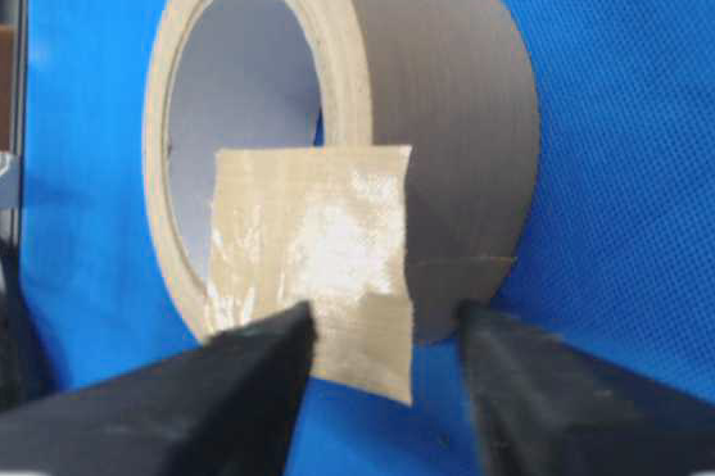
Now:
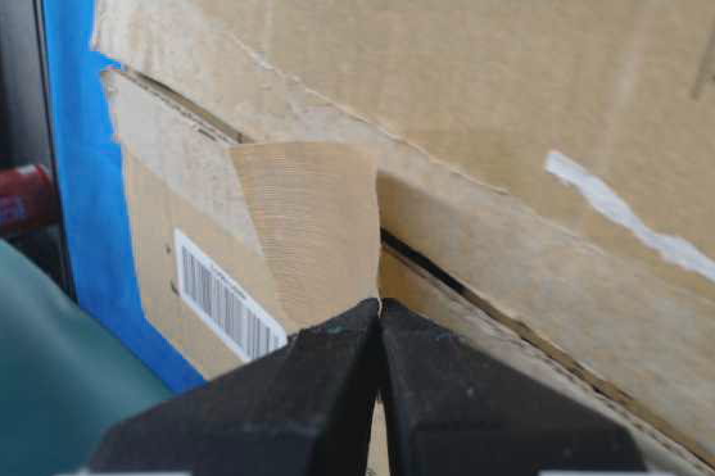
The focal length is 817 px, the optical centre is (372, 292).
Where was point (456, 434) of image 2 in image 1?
on the gripper
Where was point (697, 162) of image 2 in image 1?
out of view
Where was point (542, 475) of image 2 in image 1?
on the gripper
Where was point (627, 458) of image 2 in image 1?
on the gripper
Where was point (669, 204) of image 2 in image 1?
out of view
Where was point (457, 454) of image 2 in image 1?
on the gripper
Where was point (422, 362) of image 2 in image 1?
on the gripper
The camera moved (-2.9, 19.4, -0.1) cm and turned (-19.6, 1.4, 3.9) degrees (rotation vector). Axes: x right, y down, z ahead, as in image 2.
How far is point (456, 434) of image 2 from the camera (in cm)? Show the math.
Same point in image 1: it moves with the camera, so can't triangulate
Depth by eye ≈ 7.3 cm
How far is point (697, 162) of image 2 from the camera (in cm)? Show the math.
Same point in image 1: out of view, so can't triangulate
Depth by eye ≈ 10.9 cm
